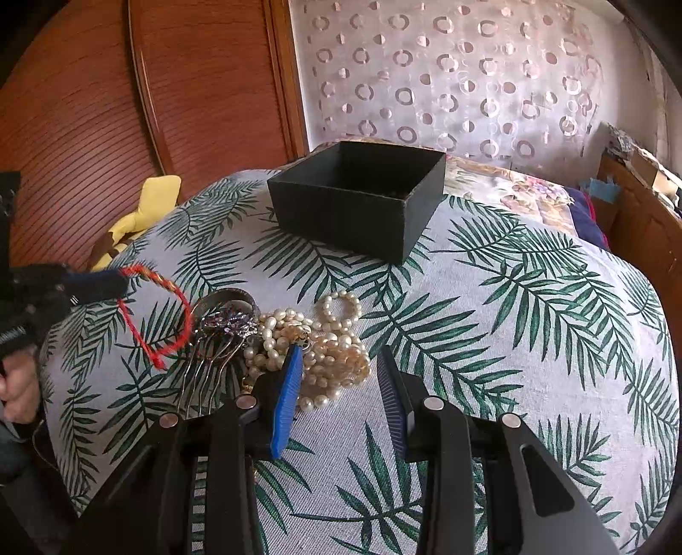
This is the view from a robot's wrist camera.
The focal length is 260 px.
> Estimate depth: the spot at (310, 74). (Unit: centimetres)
168 cm
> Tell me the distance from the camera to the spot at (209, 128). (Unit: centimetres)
80 cm
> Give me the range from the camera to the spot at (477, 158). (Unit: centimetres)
162 cm
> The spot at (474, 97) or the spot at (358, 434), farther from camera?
The spot at (474, 97)
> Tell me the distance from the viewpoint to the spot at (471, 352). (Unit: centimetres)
14 cm
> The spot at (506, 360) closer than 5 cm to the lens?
No
